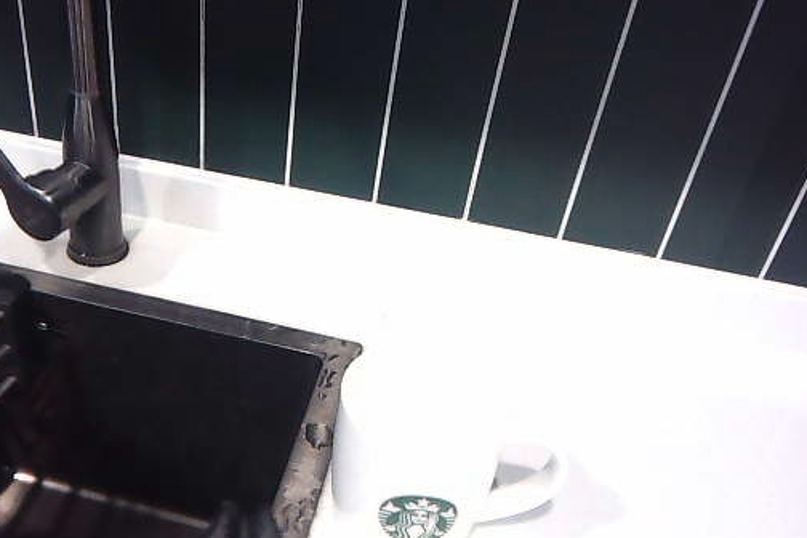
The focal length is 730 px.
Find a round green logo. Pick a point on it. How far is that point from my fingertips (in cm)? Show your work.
Where the fingertips would meet: at (255, 535), depth ≈ 9.6 cm
Round green logo: at (418, 517), depth ≈ 36.2 cm
Ahead = object depth - fingertip depth = 36.2 - 9.6 = 26.6 cm
Right of the fingertips ≈ 5.6 cm
Down from the fingertips ≈ 9.5 cm
Straight-line distance = √(ahead² + right² + down²) = √(26.6² + 5.6² + 9.5²) = 28.8 cm
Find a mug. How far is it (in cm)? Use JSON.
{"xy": [418, 473], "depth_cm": 34.4}
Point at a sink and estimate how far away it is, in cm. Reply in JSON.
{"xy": [186, 399], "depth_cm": 57.0}
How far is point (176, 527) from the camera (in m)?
0.626
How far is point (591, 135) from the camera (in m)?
0.550
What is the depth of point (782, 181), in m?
0.536
